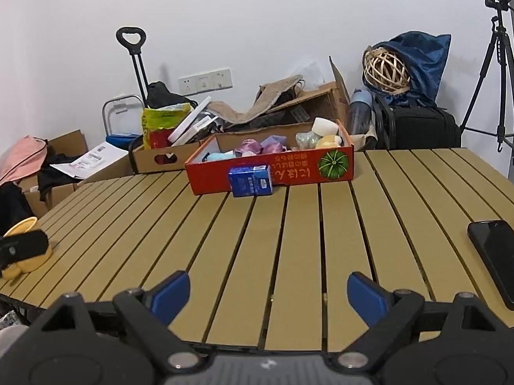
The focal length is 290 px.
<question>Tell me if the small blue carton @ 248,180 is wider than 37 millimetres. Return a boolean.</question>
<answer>true</answer>
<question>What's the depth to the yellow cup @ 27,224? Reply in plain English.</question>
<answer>I'd say 437 millimetres.</answer>
